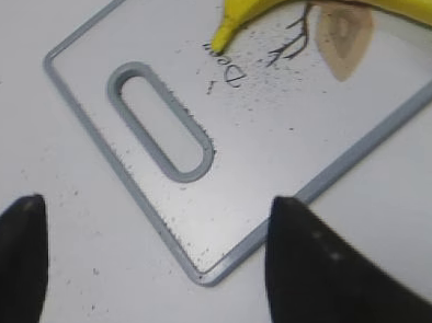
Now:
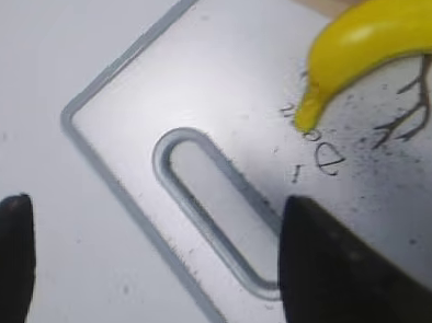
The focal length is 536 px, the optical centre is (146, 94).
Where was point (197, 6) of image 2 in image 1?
out of view
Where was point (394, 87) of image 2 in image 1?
[284, 24]
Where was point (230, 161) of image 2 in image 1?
[164, 83]
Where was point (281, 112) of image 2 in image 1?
[203, 46]
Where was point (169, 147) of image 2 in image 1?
[121, 79]
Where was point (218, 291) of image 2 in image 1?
[145, 178]
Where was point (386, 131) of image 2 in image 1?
[276, 54]
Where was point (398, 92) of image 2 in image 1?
[287, 28]
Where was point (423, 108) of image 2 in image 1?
[304, 37]
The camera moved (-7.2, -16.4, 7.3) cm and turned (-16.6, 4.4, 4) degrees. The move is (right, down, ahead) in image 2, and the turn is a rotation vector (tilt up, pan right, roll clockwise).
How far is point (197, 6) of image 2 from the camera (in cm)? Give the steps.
In image 1: out of view, so can't triangulate
Estimated depth ≈ 33.1 cm
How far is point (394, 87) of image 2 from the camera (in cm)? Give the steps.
In image 1: (284, 24)
Lens distortion: small
Corrected for the turn = (284, 24) rotated by (16.6, -4.4, -4) degrees = (239, -151)
Shift in y = -151 − 87 = -238 px
Pixels from centre = -151 − 94 = -245 px
Depth = (focal length × move down − pixels from centre × move ahead) ÷ shift = (536 × (-16.4) − (-245) × 7.3) ÷ (-238) = (-8790.4 − (-1788.5)) ÷ (-238) = -7001.9 ÷ (-238) = 29.4 cm
